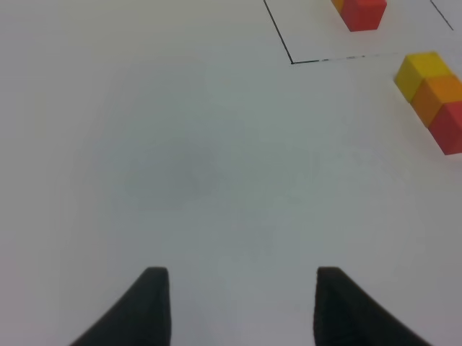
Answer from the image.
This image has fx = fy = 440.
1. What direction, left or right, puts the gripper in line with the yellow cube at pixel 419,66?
right
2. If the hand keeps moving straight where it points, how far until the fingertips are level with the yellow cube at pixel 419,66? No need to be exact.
about 40 cm
